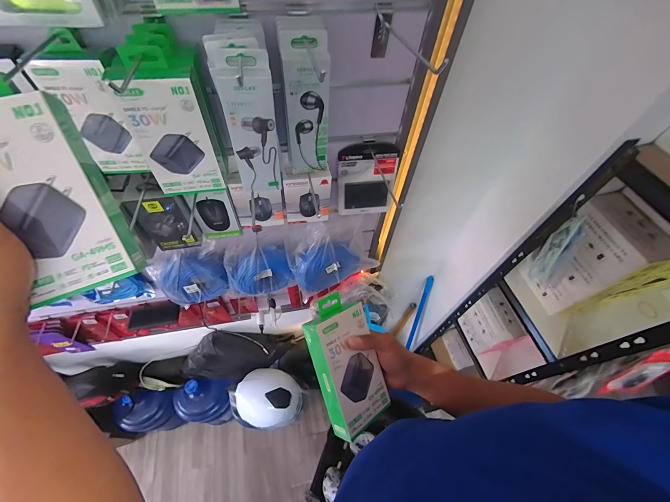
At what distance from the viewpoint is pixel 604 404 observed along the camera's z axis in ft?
0.76

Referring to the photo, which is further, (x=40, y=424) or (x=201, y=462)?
(x=201, y=462)

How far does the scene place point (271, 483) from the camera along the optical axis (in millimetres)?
1442

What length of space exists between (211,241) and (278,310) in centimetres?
52.3

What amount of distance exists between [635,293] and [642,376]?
1.197ft

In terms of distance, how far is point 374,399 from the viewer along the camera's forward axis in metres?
0.42

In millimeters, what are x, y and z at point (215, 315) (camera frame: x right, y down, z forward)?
(-406, 221, 965)

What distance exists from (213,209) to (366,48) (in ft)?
1.27

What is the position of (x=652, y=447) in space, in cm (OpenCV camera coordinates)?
(20.7, 12.8, 18.5)

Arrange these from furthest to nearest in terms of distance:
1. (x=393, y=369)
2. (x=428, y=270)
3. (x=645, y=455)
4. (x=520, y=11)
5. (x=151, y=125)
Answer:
(x=428, y=270), (x=520, y=11), (x=393, y=369), (x=151, y=125), (x=645, y=455)

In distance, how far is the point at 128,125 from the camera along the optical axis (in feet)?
1.11

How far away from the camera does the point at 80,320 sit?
33.72 inches

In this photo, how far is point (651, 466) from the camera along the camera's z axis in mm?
177

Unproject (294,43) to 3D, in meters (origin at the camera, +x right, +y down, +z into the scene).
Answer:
(-0.049, -0.253, 0.347)

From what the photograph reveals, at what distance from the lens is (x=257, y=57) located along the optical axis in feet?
1.02

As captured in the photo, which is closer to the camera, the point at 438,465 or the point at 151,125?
the point at 438,465

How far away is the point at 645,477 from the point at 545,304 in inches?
27.98

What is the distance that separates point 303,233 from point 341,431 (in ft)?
1.48

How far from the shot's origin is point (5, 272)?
0.23 m

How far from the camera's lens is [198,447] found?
1.52 metres

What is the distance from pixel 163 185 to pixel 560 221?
0.79 m

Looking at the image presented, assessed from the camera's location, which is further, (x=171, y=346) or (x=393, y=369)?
(x=171, y=346)

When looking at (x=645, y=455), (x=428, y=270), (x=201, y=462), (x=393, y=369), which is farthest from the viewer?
(x=201, y=462)
